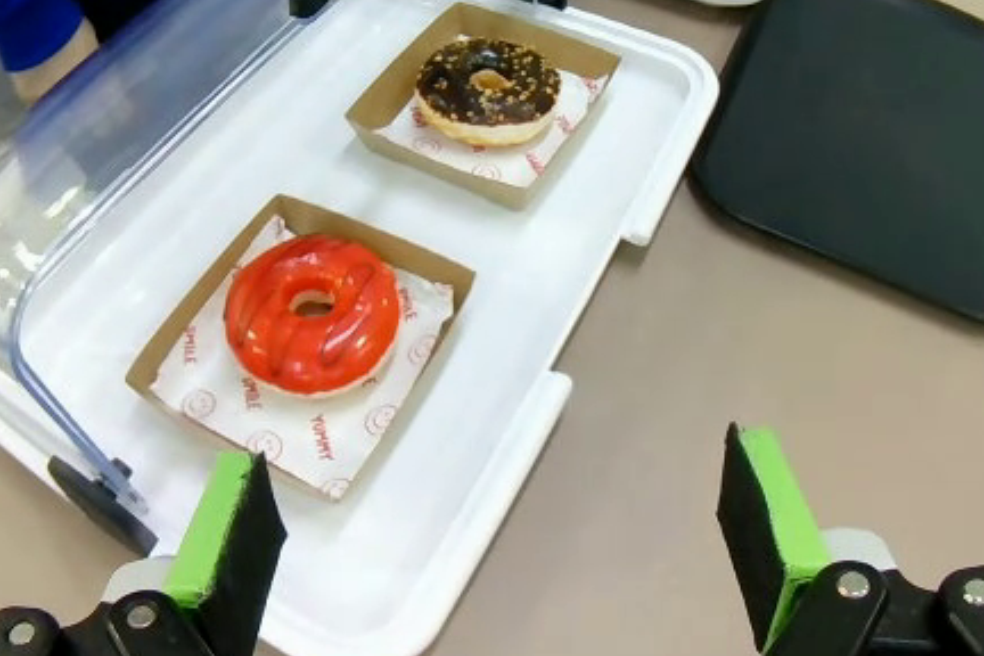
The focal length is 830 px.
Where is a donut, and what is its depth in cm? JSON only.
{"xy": [326, 347], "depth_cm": 40.1}
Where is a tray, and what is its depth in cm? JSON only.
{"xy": [873, 140], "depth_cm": 53.6}
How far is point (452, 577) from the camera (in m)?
0.339
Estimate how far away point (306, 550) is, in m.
0.367
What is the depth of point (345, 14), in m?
0.624
